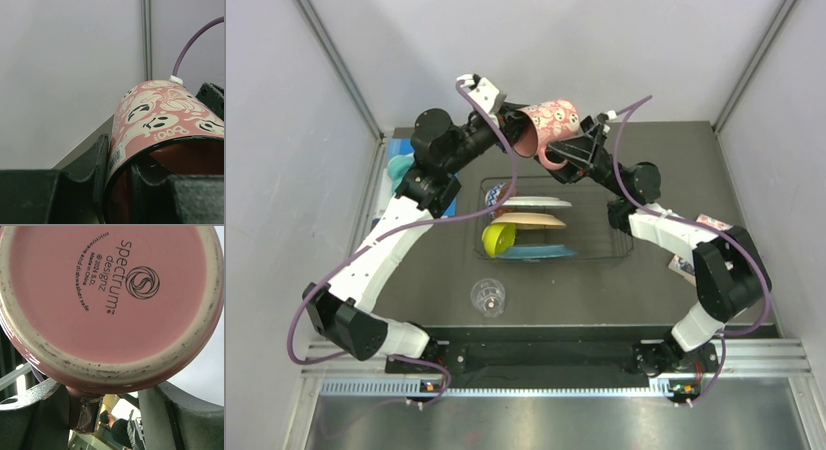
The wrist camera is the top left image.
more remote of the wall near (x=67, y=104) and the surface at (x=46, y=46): wall near (x=67, y=104)
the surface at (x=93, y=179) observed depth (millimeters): 63
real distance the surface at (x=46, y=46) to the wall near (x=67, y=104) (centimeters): 19.5
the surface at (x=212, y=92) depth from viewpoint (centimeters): 19.3
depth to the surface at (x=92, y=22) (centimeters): 59.8
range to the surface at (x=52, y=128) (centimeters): 61.9
